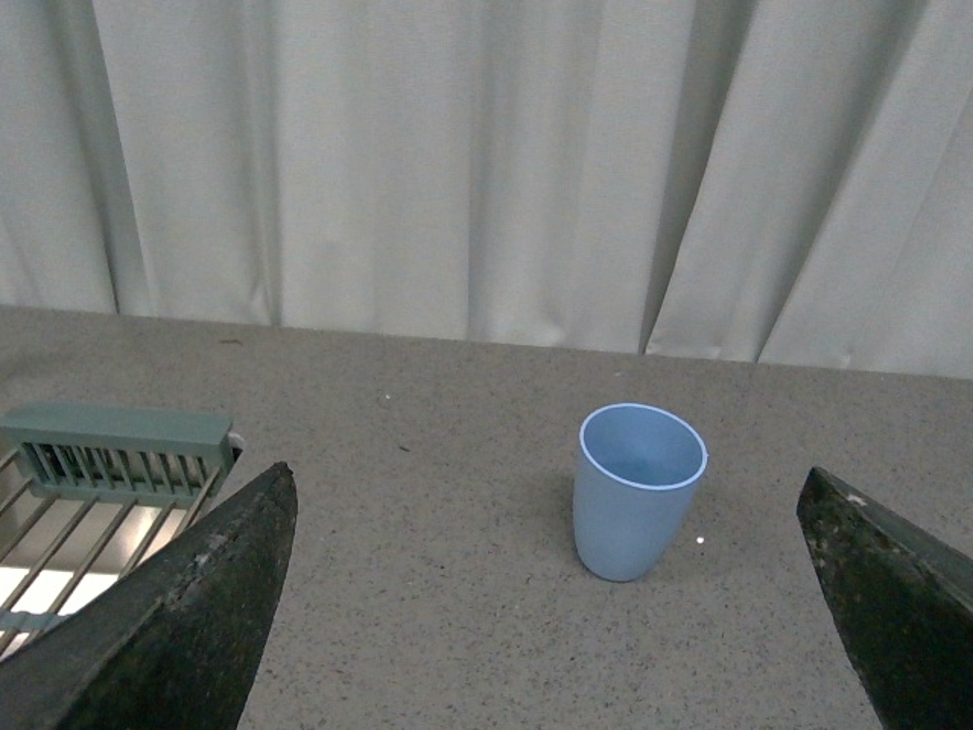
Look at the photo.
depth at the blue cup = 33.8 cm.
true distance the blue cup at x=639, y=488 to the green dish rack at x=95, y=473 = 43.6 cm.
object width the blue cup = 7.2 cm.
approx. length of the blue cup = 11.6 cm.
